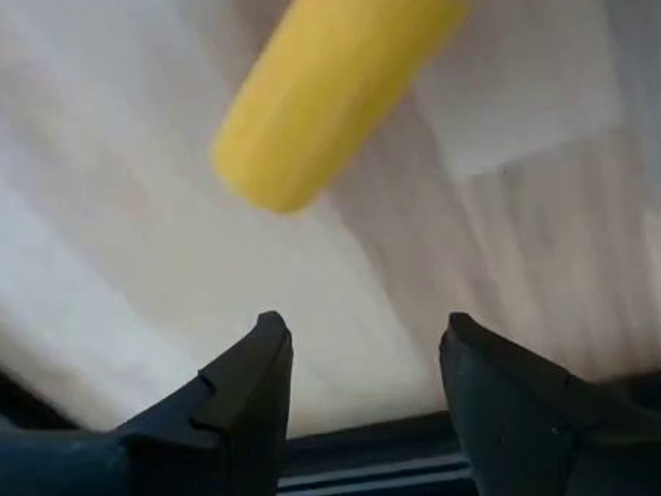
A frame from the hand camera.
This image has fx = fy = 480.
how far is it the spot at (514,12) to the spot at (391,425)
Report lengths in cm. 16.0 centimetres
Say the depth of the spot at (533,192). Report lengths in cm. 13.1 centimetres
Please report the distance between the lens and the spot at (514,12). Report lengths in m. 0.105 metres
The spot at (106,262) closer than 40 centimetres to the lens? yes
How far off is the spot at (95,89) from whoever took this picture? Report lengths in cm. 12.6 centimetres
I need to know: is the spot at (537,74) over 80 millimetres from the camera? yes
